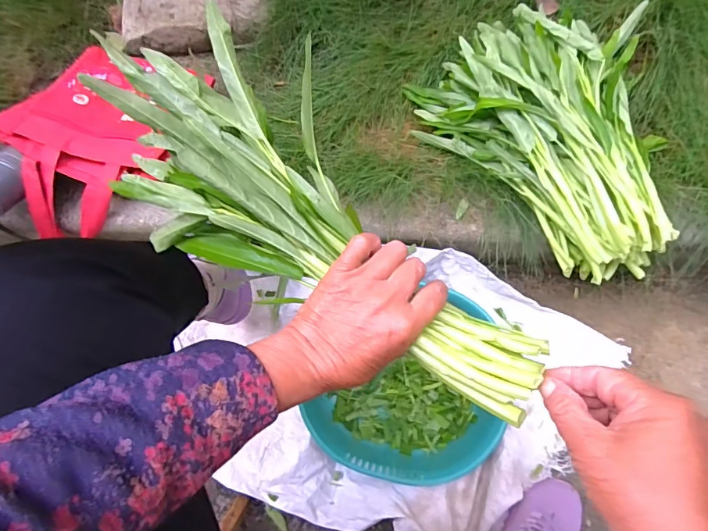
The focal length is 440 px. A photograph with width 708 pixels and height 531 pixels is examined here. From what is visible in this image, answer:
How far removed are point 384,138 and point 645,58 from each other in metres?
0.487

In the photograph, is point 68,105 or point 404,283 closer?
point 404,283

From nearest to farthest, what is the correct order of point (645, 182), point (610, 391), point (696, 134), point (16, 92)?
point (610, 391) < point (645, 182) < point (696, 134) < point (16, 92)

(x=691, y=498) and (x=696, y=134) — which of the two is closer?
(x=691, y=498)

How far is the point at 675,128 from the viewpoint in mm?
733

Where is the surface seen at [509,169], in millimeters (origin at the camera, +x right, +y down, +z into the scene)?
(237, -146, 672)

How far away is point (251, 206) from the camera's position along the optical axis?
32.0 cm

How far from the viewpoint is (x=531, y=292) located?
2.627 ft

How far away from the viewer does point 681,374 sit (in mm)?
733

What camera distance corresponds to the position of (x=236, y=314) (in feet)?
2.317

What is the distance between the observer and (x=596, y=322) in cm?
76.9

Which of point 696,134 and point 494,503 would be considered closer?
point 494,503

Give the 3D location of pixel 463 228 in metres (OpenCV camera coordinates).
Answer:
(0.172, -0.059, 0.700)

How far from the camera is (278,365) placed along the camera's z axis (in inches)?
11.61

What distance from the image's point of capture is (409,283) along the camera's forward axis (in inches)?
12.75

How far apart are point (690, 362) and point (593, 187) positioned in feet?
1.304

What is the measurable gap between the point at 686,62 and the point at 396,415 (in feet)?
2.552

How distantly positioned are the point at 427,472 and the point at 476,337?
45.1 cm

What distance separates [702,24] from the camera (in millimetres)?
794

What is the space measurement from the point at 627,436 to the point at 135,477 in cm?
26.7

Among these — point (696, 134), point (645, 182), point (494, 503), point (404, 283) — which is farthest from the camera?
point (696, 134)

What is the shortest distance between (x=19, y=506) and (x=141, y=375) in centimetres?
8.4

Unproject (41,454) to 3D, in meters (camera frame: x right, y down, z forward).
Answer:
(-0.155, 0.094, 0.222)
